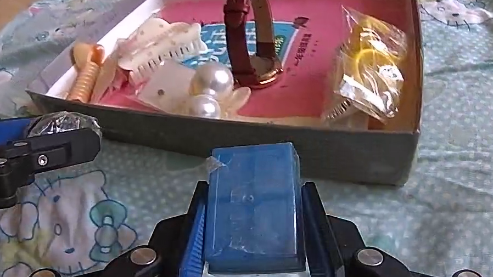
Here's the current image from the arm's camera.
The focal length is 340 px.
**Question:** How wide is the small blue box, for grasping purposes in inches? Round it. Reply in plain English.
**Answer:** Somewhere near 1 inch.

